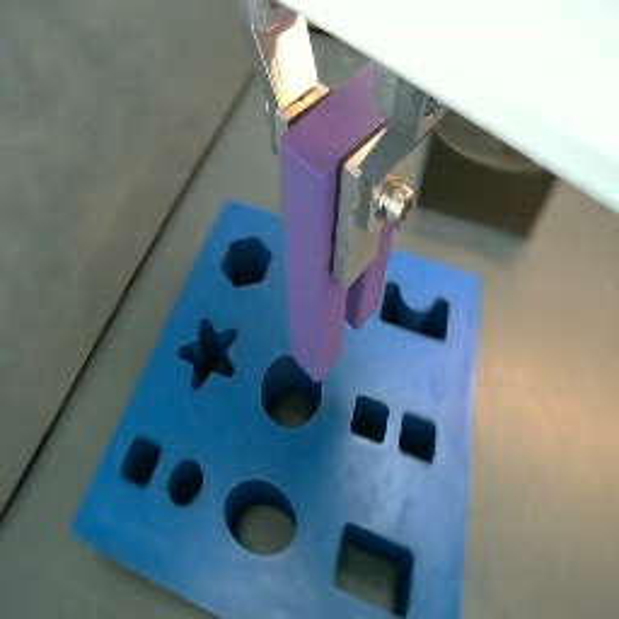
How far into the scene is point (465, 596), counting from the camera? No need to be exact. -> 25 cm.
quick check: point (412, 465) or point (259, 349) closer to cam? -> Point (412, 465).
Distance of point (148, 293) from the lens? No need to be exact. -> 37 cm.
